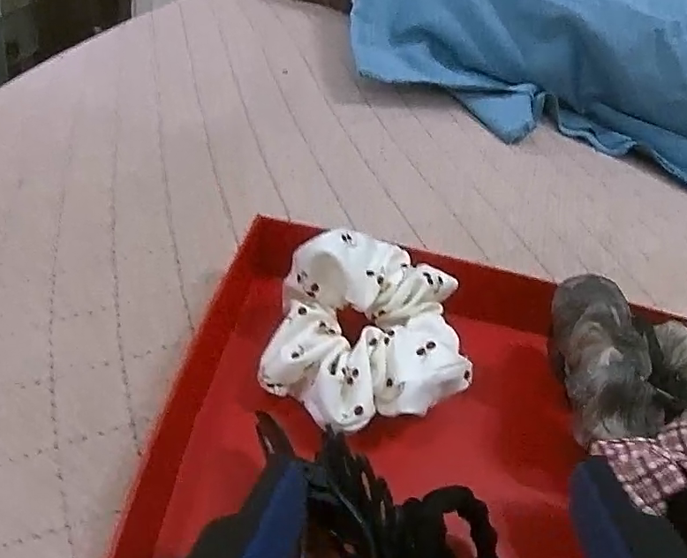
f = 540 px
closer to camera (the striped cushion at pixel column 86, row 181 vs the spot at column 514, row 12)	Not in the image
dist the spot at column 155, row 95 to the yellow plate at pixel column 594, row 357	Can't see any yellow plate
the red tray at pixel column 162, row 467 depth from viewpoint	16.8 centimeters
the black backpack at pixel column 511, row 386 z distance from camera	Not in frame
